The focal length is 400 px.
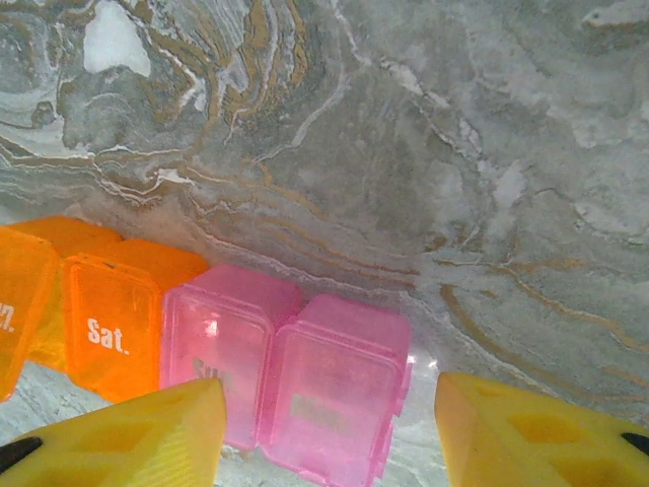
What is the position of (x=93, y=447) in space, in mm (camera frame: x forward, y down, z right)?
(66, 35, -39)

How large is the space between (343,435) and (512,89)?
8.2cm

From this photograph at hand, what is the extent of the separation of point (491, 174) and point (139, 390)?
101mm

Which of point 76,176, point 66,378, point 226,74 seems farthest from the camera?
point 66,378

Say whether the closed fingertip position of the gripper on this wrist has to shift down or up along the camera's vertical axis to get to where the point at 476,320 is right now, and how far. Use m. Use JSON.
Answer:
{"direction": "up", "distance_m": 0.017}

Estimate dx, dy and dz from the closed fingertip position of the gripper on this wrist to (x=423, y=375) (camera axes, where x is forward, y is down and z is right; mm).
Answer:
(9, -1, 24)

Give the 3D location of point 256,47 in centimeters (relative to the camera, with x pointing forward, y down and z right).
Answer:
(9.3, -4.6, -1.6)

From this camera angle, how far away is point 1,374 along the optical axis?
0.310ft

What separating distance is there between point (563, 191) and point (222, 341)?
8.0cm

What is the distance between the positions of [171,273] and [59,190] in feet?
0.185

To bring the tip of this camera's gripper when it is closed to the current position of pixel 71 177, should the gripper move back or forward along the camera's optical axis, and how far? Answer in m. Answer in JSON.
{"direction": "forward", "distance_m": 0.026}

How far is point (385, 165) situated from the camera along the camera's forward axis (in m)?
0.091

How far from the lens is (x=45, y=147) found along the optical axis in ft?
0.390

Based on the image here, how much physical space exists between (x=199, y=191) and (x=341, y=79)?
48 millimetres

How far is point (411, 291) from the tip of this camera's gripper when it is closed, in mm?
31

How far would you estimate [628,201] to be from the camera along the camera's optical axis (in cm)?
7.9

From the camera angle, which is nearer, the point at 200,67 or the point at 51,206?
the point at 200,67

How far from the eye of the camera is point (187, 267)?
10.5 cm

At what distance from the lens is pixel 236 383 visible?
0.091 m

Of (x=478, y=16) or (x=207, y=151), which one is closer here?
(x=478, y=16)

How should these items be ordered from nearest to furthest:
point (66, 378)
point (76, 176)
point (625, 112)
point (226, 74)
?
point (625, 112)
point (226, 74)
point (76, 176)
point (66, 378)

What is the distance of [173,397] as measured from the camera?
0.079 metres

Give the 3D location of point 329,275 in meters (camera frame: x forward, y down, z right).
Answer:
(0.103, 0.008, 0.001)

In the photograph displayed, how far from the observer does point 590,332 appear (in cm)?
8.8

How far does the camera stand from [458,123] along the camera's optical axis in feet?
0.278

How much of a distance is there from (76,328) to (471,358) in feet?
0.327
